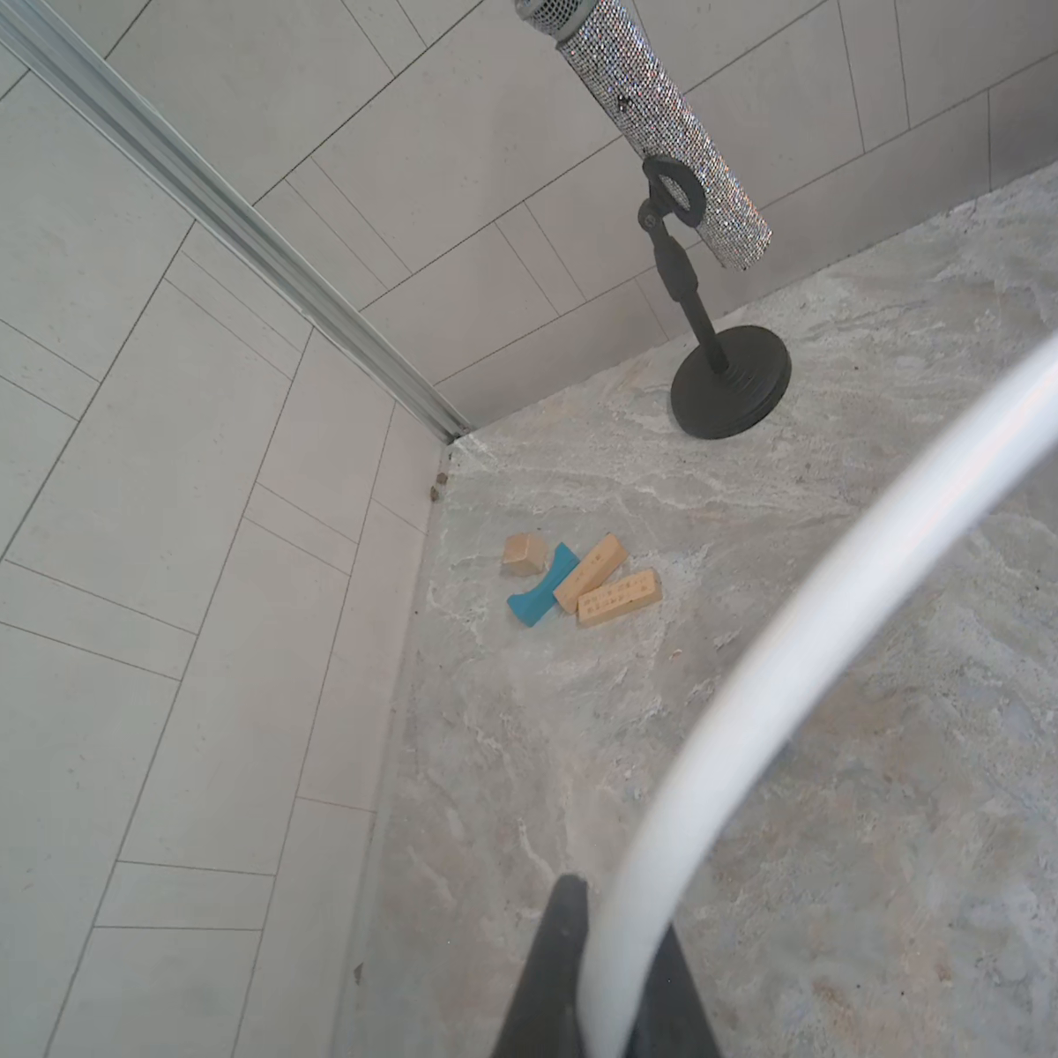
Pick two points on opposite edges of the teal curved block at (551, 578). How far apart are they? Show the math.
True size ≈ 7.5 cm
Endpoints: (517, 616), (574, 554)
Apparent size = √((574 - 517)² + (616 - 554)²) = 84 px
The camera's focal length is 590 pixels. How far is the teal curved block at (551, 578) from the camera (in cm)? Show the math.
Depth = focal length × true size / apparent size = 590 × 7.5 / 84 = 52.7 cm
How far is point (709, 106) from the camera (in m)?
0.520
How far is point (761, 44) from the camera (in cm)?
48.4
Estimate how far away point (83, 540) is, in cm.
42.0
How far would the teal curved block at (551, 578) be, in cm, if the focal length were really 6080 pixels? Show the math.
Depth = focal length × true size / apparent size = 6080 × 7.5 / 84 = 542.9 cm
